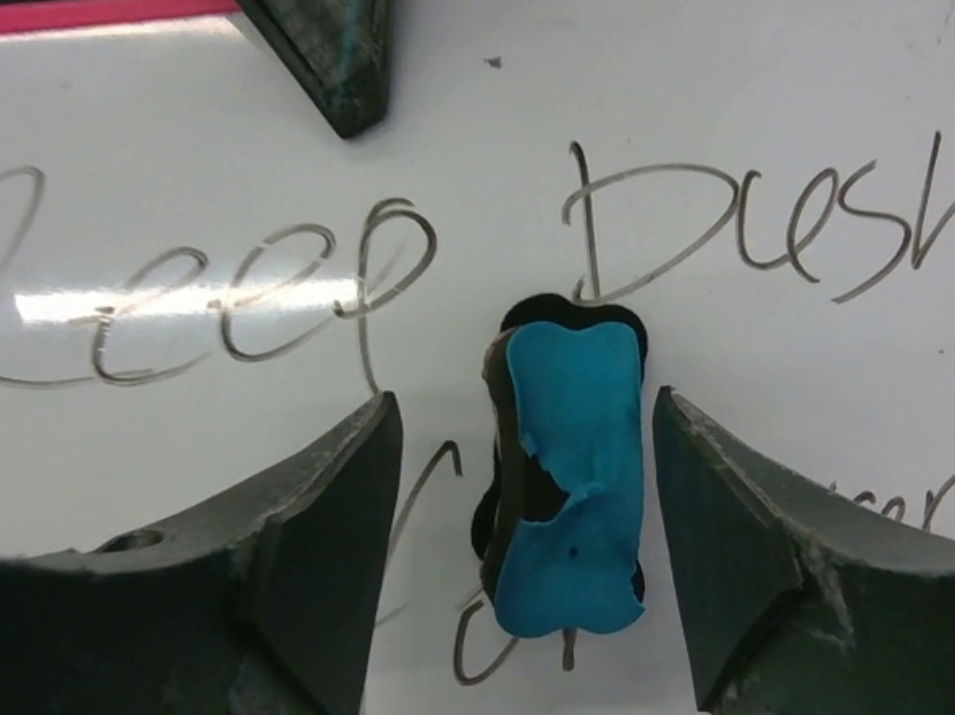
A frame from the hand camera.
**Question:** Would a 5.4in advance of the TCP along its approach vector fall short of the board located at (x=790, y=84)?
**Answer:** No

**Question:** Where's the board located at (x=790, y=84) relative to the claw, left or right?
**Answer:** Right

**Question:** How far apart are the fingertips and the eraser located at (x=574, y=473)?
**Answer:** 0.8in

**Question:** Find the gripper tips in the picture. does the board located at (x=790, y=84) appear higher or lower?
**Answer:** Higher

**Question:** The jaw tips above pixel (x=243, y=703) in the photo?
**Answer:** Yes

